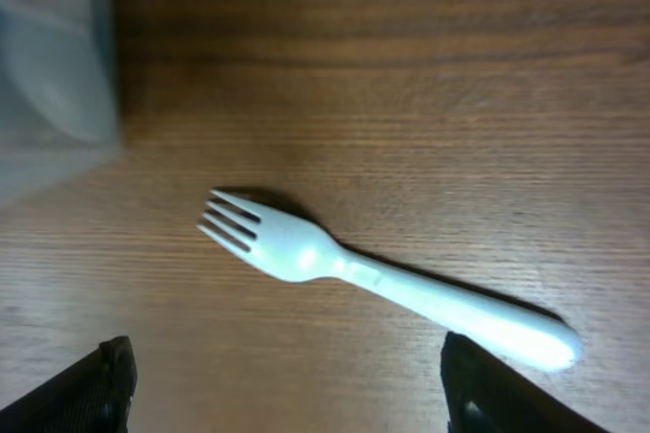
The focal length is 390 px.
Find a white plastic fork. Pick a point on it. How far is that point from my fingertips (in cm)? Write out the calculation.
Where the fingertips would meet: pixel (277, 358), depth ~ 9.5 cm
White plastic fork: pixel (294, 251), depth ~ 15.1 cm
Ahead = object depth - fingertip depth = 15.1 - 9.5 = 5.6 cm
Right of the fingertips ~ 0.6 cm
Down from the fingertips ~ -2.1 cm
Straight-line distance = sqrt(ahead**2 + right**2 + down**2) = sqrt(5.6**2 + 0.6**2 + (-2.1)**2) = 6.0 cm
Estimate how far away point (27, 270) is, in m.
0.18
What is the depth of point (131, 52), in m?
0.15
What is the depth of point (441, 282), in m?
0.16
